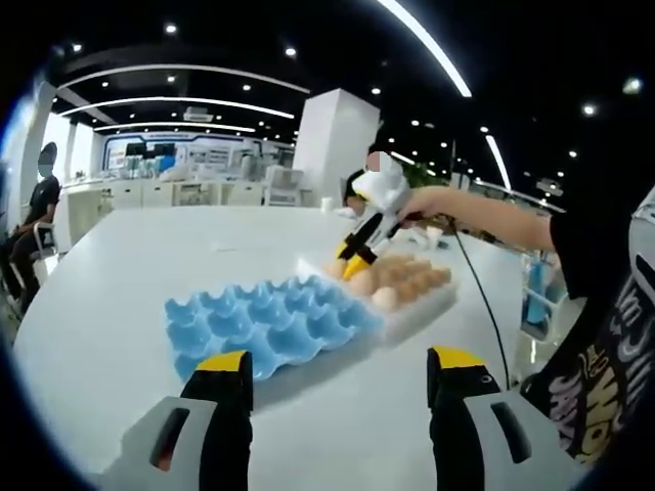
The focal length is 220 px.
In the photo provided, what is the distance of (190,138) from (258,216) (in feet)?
21.844

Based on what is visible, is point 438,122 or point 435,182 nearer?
point 435,182

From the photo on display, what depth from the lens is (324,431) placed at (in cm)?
13.7

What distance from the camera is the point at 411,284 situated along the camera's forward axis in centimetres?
34.5

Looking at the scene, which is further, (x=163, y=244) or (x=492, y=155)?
(x=492, y=155)

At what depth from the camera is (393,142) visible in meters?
4.973

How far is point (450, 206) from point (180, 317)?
0.426 m

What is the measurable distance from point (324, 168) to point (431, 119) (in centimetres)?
247.2

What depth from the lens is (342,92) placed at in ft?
9.741

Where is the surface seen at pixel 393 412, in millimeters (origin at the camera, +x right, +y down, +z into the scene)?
(57, 157, 163)

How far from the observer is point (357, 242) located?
39.0 centimetres

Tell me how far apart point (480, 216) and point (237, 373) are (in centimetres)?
39.6

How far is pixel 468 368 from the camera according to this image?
0.075m

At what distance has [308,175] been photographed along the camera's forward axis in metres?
3.543

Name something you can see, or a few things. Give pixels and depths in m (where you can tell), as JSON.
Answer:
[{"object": "white worktop", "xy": [114, 276]}, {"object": "blue egg tray", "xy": [268, 325], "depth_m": 0.204}]

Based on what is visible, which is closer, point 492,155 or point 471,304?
point 471,304

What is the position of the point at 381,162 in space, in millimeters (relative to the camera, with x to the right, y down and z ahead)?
(70, -135, 306)

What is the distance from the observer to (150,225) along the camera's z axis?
0.511 metres
